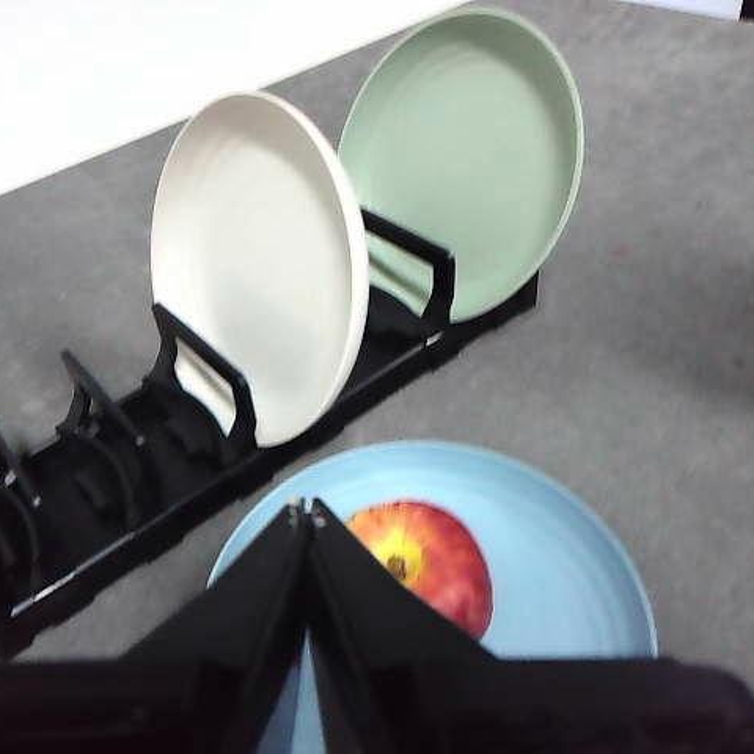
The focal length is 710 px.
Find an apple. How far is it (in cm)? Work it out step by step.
Position in the image: (417, 541)
Edges: (383, 504), (491, 612)
Span in pixels = sqrt((491 - 383)^2 + (612 - 504)^2) = 153 px
True span: about 6.1 cm
Depth = focal length * true span / span in pixels = 710 * 6.1 / 153 = 28.3 cm
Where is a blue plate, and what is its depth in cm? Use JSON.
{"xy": [567, 588], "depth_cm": 34.1}
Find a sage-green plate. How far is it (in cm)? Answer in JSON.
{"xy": [462, 145], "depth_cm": 47.7}
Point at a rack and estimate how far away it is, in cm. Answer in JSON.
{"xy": [51, 522], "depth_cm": 40.6}
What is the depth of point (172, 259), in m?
0.472
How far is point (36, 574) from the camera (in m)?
0.370
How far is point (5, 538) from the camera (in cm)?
39.9
